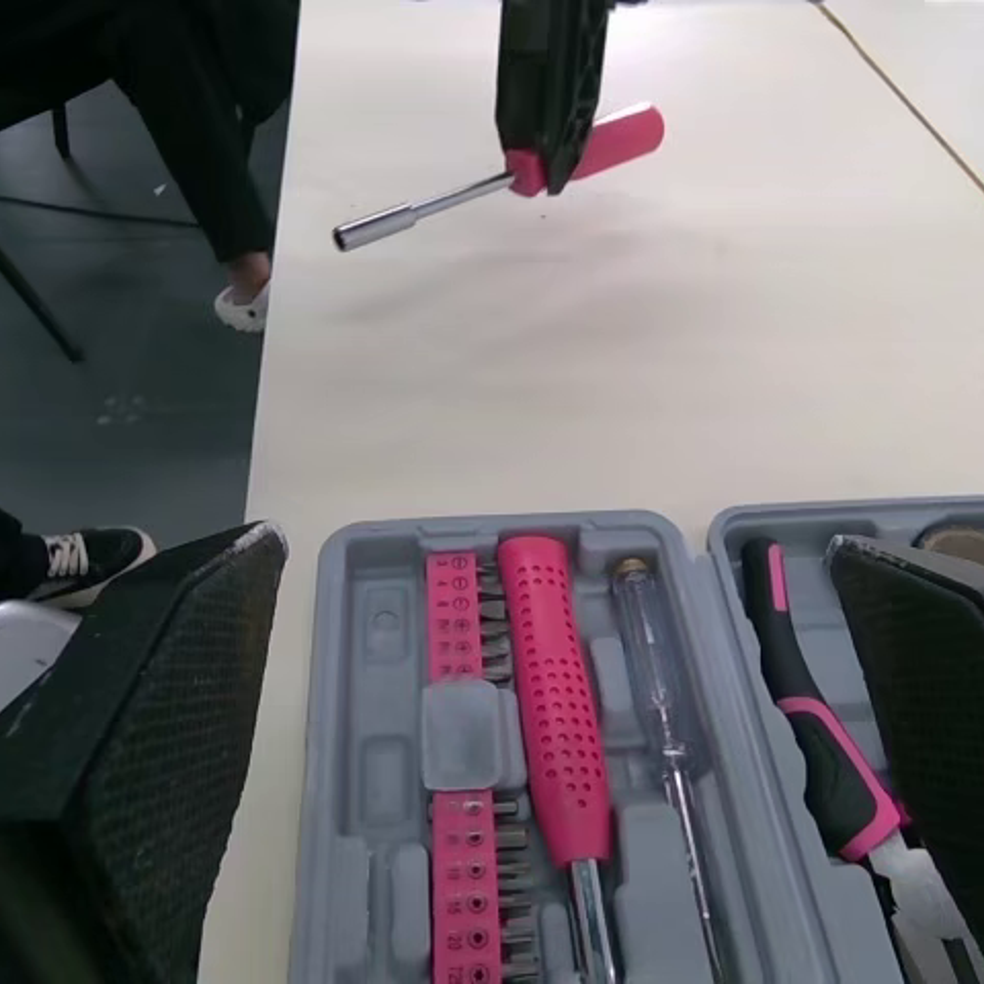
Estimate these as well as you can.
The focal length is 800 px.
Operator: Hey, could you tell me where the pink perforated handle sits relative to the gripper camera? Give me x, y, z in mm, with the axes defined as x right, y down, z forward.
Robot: [17, 61, 222]
